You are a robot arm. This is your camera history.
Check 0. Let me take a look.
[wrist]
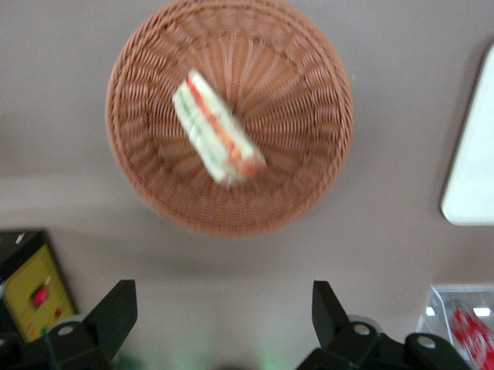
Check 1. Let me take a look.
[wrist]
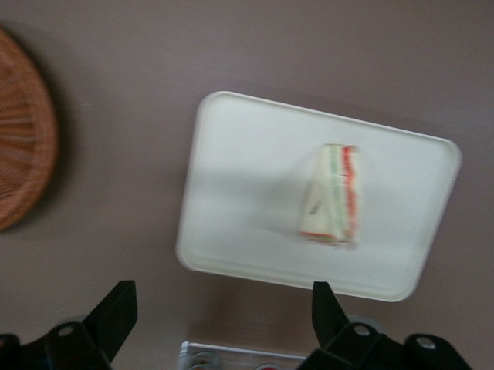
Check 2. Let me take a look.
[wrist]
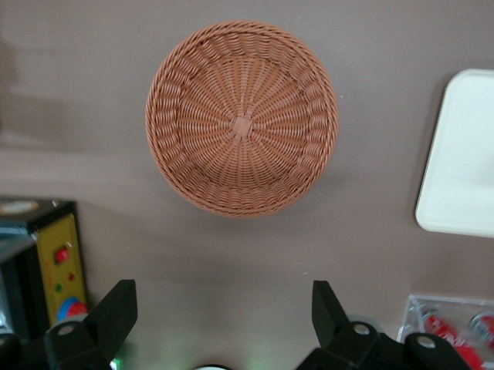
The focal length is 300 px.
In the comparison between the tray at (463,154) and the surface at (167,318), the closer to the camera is the tray at (463,154).
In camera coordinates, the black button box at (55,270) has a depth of 20.0 inches.
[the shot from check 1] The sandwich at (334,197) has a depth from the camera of 17.3 inches.
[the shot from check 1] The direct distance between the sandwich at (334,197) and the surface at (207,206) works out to 7.3 inches.
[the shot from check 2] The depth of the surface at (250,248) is 22.3 inches.
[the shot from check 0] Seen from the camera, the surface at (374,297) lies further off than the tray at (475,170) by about 4.2 inches.
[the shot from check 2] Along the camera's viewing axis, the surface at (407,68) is 18.3 inches out.
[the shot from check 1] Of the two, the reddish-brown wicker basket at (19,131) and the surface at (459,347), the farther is the surface at (459,347).
